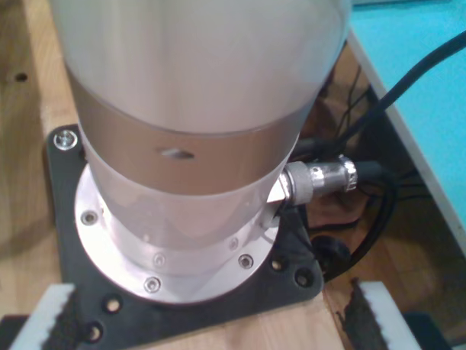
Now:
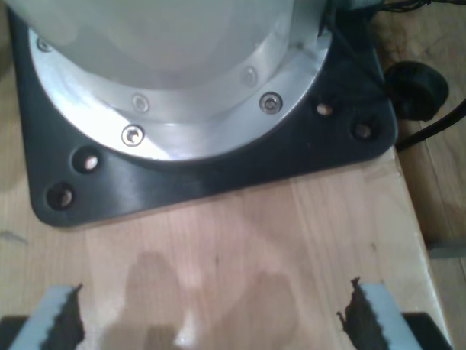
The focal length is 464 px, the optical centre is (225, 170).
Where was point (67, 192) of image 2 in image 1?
[94, 329]
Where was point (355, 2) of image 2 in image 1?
[295, 202]
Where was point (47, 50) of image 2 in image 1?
[88, 223]
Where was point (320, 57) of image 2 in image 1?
[274, 232]
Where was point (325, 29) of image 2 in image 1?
[277, 215]
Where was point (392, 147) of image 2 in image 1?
[321, 291]
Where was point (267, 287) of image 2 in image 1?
out of view
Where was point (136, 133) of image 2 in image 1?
[154, 283]
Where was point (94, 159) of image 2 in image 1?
[116, 302]
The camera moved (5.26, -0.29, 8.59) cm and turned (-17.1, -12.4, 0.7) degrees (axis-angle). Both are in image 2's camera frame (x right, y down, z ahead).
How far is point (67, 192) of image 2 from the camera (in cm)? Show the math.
In image 1: (94, 329)
Lens distortion: small
Corrected for the turn = (94, 329) rotated by (17.1, 12.4, -0.7) degrees = (203, 182)
Parallax in x = 203 - 67 = 136 px
Pixels from centre = 203 - 225 = -22 px
Depth = (focal length × move right - pixels from centre × move ahead) / parallax = (464 × 5.26 - (-22) × 8.59) / 136 = (2440.64 - (-188.98)) / 136 = 2629.62 / 136 = 19.3 cm
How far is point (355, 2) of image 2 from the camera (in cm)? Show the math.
In image 1: (295, 202)
Lens distortion: small
Corrected for the turn = (295, 202) rotated by (17.1, 12.4, -0.7) degrees = (407, 57)
Parallax in y = 57 - 2 = 55 px
Pixels from centre = 57 - 170 = -113 px
Depth = (focal length × move down - pixels from centre × move ahead) / parallax = (464 × (-0.29) - (-113) × 8.59) / 55 = (-134.56 - (-970.67)) / 55 = 836.11 / 55 = 15.2 cm
